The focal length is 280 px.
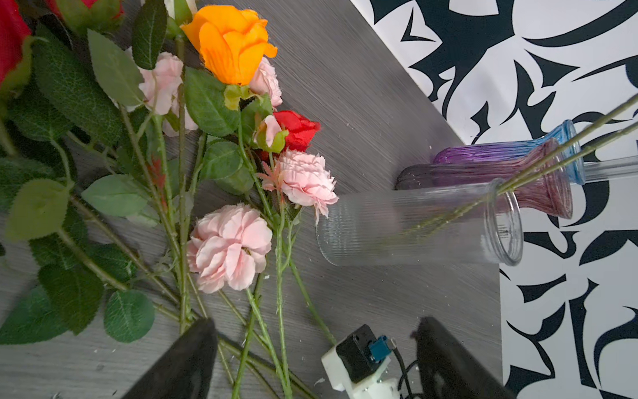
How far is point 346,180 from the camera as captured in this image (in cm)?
40.5

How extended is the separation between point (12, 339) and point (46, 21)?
0.181 m

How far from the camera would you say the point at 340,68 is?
0.424m

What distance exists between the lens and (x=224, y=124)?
0.818 ft

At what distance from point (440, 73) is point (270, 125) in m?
0.517

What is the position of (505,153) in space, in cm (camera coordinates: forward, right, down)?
(49.3, 33.0, -7.7)

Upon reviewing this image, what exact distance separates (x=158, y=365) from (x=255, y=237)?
0.178 m

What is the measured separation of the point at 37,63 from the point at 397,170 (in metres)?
0.462

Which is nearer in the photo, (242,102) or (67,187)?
(67,187)

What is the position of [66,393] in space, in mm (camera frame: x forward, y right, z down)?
(193, -171, 121)

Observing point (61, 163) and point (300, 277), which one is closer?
point (61, 163)

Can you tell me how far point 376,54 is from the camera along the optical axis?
1.631 ft

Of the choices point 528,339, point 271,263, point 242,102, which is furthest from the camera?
point 528,339

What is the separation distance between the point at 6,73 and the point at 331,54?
366mm

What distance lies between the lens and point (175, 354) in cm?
7.6

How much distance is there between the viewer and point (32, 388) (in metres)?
0.182

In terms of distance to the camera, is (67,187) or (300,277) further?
(300,277)

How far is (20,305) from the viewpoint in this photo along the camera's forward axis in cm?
17.6

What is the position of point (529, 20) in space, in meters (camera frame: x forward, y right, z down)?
(0.473, 0.371, -0.296)

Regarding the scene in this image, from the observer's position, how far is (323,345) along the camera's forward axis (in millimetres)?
343

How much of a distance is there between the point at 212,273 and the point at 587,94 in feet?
2.567

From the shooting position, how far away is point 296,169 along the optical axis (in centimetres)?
25.0

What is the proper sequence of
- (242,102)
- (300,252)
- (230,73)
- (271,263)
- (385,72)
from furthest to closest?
1. (385,72)
2. (300,252)
3. (271,263)
4. (242,102)
5. (230,73)
